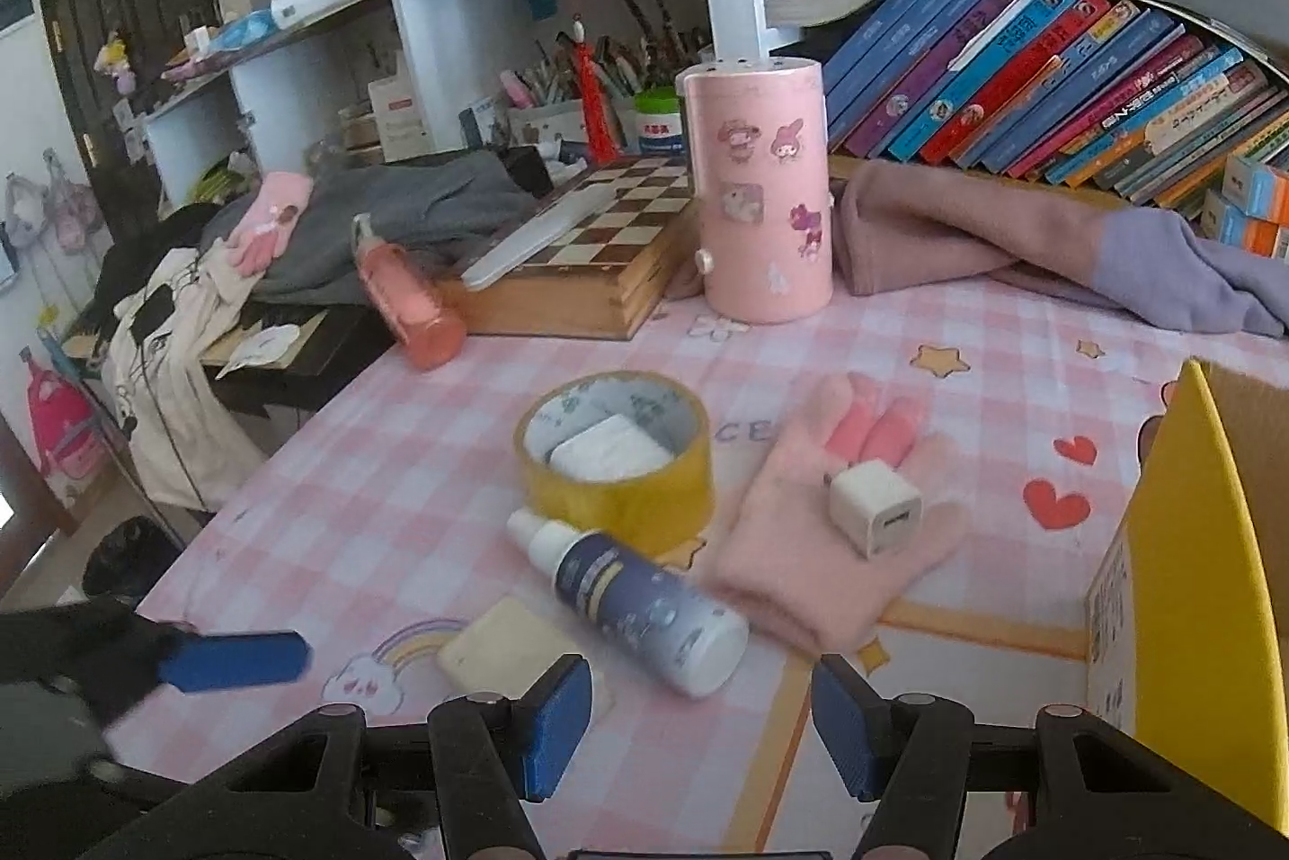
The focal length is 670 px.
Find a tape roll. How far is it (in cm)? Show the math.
Location: (656, 512)
Endpoints: (522, 472), (711, 460)
Apparent size = sqrt((711 - 522)**2 + (472 - 460)**2) = 189 px
Actual size ~ 7.9 cm
Distance = focal length * actual size / apparent size = 670 * 7.9 / 189 = 28.0 cm
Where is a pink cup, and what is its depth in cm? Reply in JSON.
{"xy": [756, 126], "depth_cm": 32.2}
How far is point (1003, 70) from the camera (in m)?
0.428
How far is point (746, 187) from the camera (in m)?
0.348
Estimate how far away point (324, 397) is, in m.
0.446
